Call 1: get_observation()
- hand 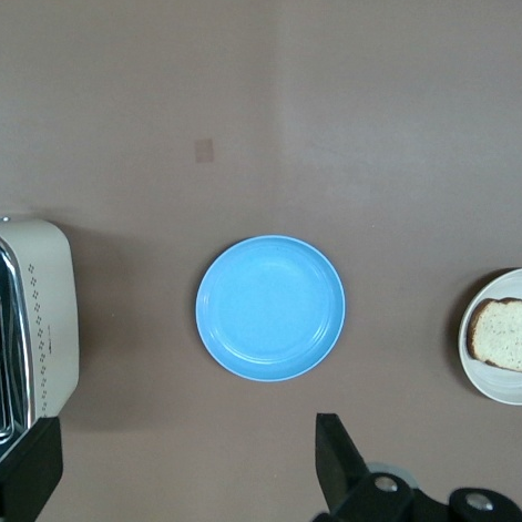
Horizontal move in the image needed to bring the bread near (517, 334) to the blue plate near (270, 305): left.
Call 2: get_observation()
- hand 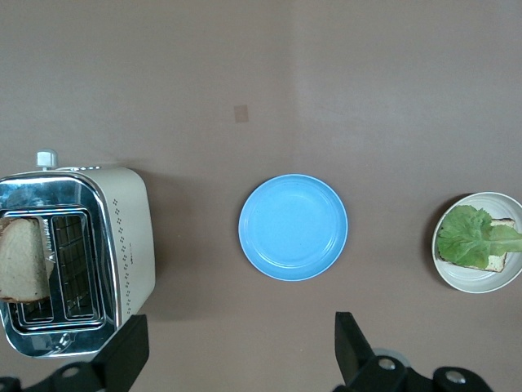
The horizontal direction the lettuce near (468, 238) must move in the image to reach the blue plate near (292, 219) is left.
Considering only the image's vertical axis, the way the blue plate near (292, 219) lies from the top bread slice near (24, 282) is up.
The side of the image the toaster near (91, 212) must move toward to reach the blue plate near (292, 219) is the right.
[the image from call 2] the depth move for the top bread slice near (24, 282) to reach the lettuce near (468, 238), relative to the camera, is farther
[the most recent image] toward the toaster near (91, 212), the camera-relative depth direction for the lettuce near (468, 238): closer
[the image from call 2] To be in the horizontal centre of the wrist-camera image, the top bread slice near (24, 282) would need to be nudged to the right.
